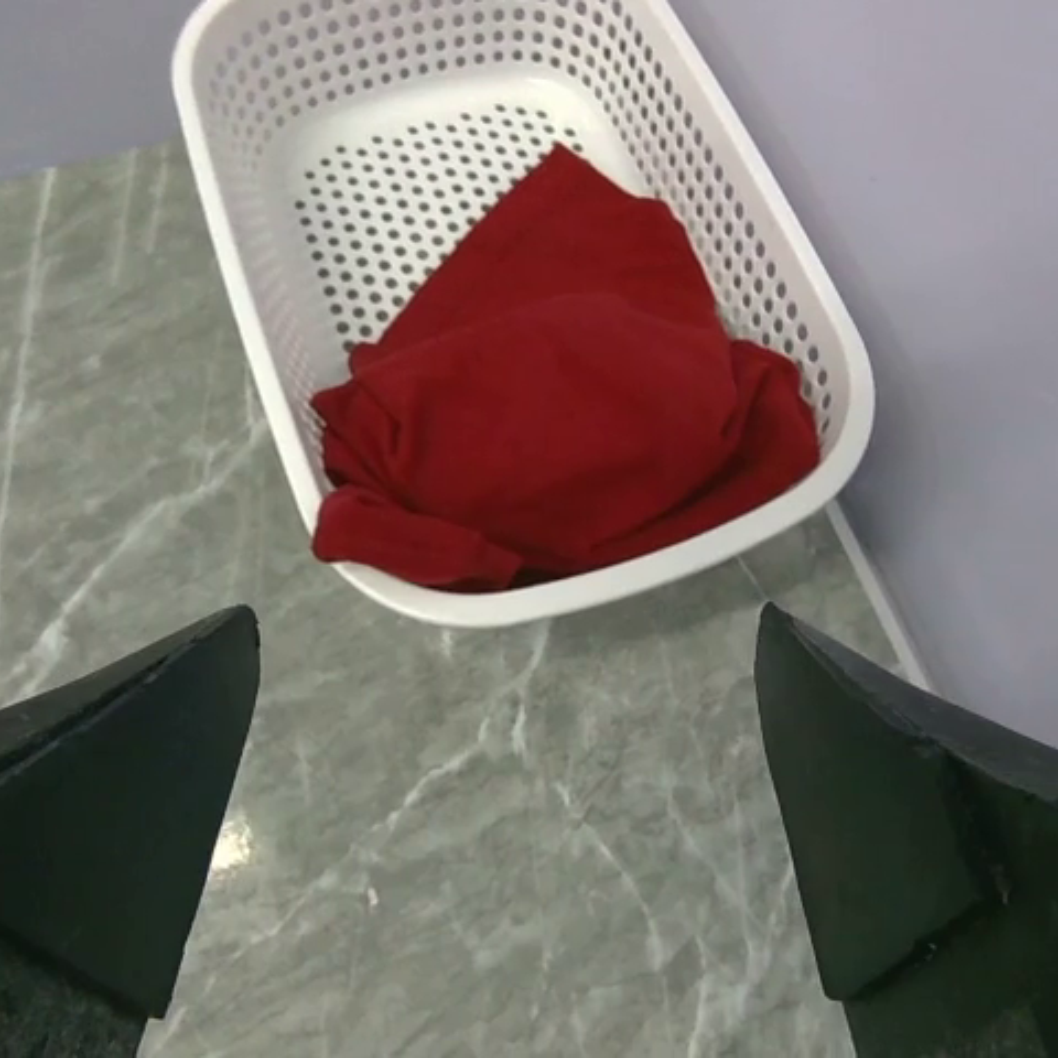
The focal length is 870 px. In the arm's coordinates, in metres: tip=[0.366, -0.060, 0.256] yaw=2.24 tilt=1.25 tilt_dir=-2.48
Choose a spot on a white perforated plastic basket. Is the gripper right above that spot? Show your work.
White perforated plastic basket: at (355, 131)
Spot straight below the gripper: (515, 772)
Offset right in the picture ≈ -0.091 m
Offset up in the picture ≈ 0.337 m
Picture right, in the arm's axes = (cos(yaw), sin(yaw)) = (cos(2.24), sin(2.24)) = (-0.620, 0.784)
Picture up, in the arm's axes = (-sin(yaw), cos(yaw)) = (-0.784, -0.620)
Move = offset right × picture right + offset up × picture up = -0.091 × (-0.620, 0.784) + 0.337 × (-0.784, -0.620) = (-0.208, -0.280) m
Goal = tip + move = (0.366, -0.060) + (-0.208, -0.280) = (0.158, -0.340) m
Length of the move = √((-0.208)² + (-0.280)²) = 0.349 m
Lined up (within 0.02 m)? 0.349 ≥ 0.02, so no
